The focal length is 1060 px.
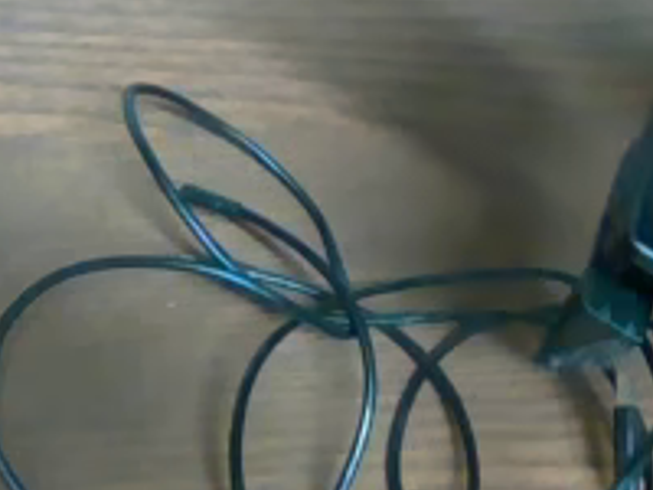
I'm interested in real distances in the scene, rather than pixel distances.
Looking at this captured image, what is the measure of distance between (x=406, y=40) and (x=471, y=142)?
64 millimetres

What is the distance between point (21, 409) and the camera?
388mm

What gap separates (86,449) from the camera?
1.268 ft

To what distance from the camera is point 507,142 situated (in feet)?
1.687

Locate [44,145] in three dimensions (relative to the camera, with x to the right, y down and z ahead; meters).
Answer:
(-0.123, -0.043, 0.452)

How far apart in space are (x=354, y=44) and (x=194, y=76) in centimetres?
8.3

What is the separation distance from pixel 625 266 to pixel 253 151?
230 mm

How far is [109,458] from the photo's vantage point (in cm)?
38.7

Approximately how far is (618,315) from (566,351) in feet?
0.148

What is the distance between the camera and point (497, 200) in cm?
49.5

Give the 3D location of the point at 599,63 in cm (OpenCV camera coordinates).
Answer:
(13.3, -8.9, 55.5)

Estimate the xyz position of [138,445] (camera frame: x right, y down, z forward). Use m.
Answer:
(-0.072, 0.076, 0.392)

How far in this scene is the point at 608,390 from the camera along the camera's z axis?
0.456 meters

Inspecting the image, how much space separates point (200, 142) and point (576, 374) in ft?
0.620

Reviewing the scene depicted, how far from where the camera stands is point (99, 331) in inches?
16.25

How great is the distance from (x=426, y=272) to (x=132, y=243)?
12.7cm

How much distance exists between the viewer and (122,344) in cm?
41.3

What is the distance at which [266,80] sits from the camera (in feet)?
1.640
